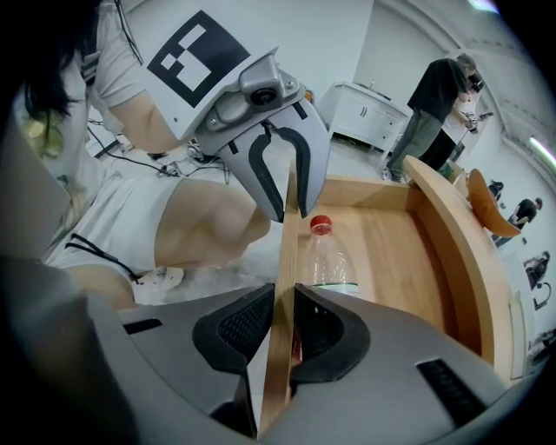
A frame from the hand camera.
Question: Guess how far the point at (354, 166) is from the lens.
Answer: The camera is 119 centimetres from the point at (354, 166).

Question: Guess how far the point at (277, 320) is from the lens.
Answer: The camera is 9 centimetres from the point at (277, 320).

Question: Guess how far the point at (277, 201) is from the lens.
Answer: The camera is 14 centimetres from the point at (277, 201).

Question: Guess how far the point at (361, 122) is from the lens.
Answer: The camera is 128 centimetres from the point at (361, 122).

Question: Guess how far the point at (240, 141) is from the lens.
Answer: The camera is 10 centimetres from the point at (240, 141).

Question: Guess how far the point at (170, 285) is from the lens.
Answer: The camera is 36 centimetres from the point at (170, 285).

